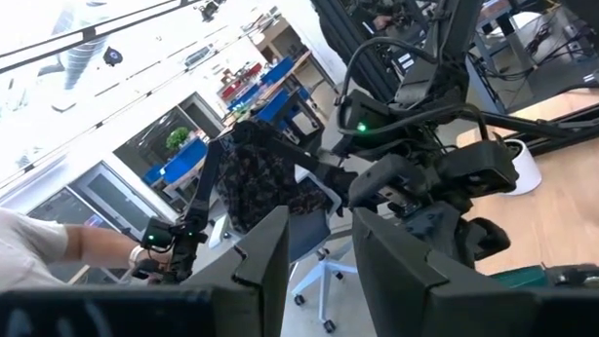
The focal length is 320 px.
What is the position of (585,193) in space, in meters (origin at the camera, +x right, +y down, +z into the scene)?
(0.440, 0.038, 0.489)

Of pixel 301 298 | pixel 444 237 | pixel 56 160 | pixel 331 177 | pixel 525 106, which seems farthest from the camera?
pixel 56 160

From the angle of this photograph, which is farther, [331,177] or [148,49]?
[148,49]

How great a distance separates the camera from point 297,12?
5013 millimetres

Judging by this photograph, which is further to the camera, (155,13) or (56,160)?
(56,160)

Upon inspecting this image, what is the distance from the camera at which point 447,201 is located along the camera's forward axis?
308 millimetres

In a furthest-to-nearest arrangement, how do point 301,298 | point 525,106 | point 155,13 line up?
point 155,13, point 301,298, point 525,106

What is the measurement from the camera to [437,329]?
0.057 metres

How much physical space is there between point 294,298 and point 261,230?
7.423 ft

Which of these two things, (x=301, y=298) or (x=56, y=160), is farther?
(x=56, y=160)

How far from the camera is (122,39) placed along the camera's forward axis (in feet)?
15.291

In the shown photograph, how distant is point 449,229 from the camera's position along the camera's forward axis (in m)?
0.279

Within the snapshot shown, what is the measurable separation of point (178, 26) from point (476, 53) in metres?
4.424

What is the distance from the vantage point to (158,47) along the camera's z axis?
4920mm

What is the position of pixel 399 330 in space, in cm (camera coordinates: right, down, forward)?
(2.3, 3.7, 7.2)

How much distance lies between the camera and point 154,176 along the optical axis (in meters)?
4.857

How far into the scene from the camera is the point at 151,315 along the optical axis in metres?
0.034

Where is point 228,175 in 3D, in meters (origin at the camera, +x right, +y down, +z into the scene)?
(-0.425, 0.044, 1.898)

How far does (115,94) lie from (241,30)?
224.5 centimetres

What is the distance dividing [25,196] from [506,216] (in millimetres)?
5167

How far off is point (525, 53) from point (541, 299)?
2723mm

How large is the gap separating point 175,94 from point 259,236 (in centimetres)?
551.8

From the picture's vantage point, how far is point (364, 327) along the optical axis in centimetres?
161.4
